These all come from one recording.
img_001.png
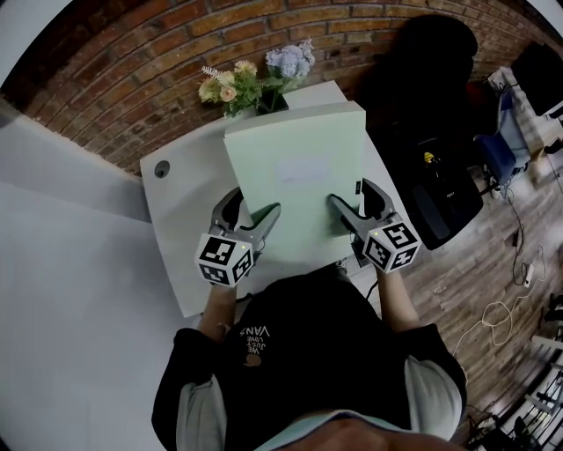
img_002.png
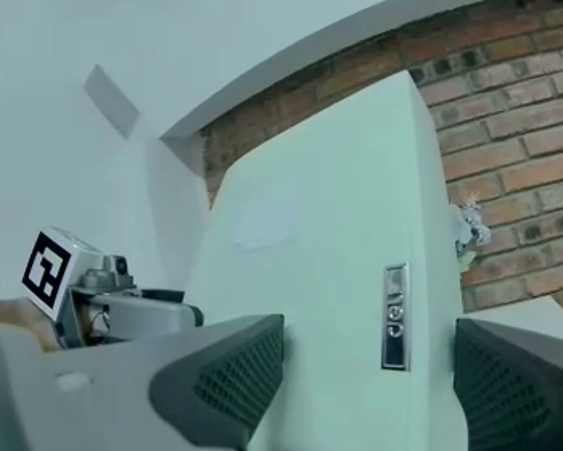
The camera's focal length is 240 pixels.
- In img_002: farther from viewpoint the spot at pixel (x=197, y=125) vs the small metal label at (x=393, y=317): spot at pixel (x=197, y=125)
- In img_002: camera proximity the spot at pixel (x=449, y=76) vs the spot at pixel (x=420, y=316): spot at pixel (x=420, y=316)
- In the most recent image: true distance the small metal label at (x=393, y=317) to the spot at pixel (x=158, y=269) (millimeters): 738
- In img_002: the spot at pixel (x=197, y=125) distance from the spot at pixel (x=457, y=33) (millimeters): 772
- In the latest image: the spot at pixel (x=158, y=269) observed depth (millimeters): 701
